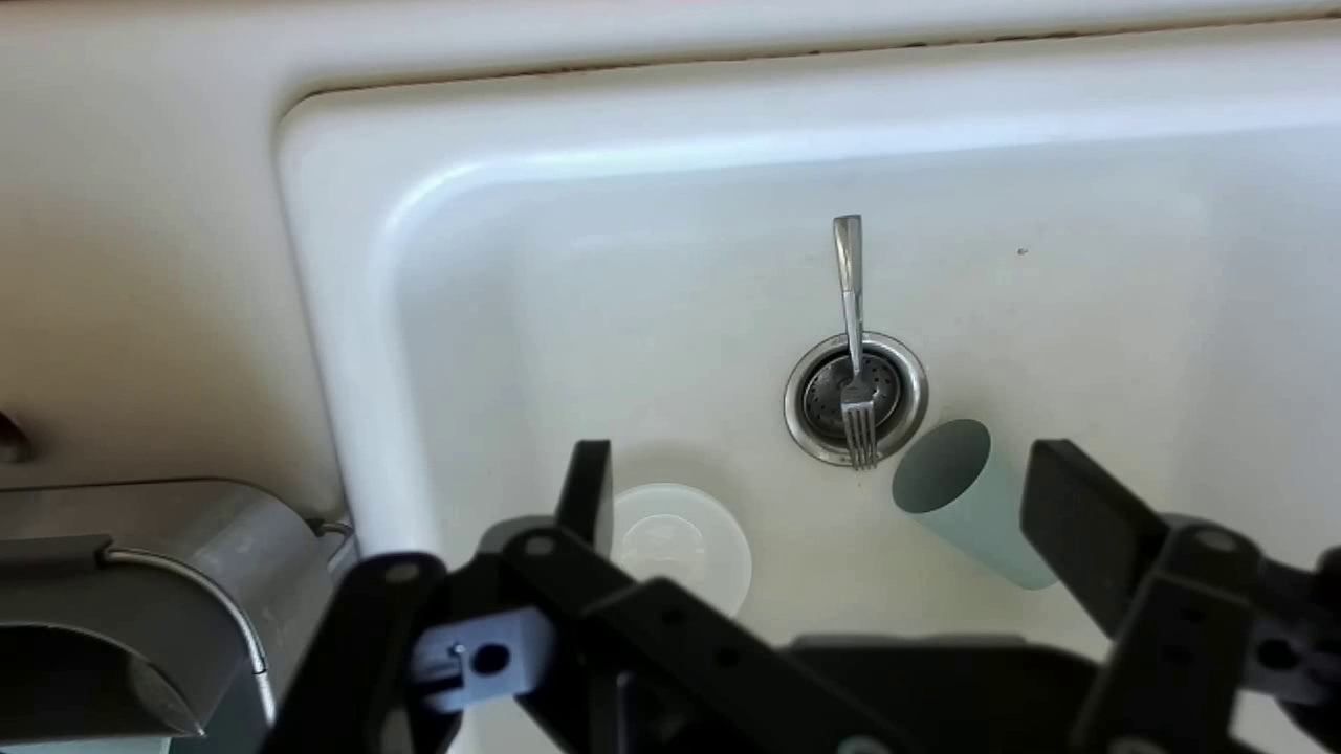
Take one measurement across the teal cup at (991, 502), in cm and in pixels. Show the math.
Physical span ≈ 7.4 cm
Opposite edges: (960, 549), (1015, 467)
Span in the image = sqrt((1015 - 960)^2 + (549 - 467)^2) = 99 px
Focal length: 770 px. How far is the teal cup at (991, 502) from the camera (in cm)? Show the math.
Distance from the camera = focal length * physical span / span in the image = 770 * 7.4 / 99 = 57.6 cm
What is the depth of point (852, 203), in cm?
54.0
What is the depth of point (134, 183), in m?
0.374
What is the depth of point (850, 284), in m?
0.560
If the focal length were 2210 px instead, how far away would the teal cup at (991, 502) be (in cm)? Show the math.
Distance from the camera = focal length * physical span / span in the image = 2210 * 7.4 / 99 = 165.2 cm
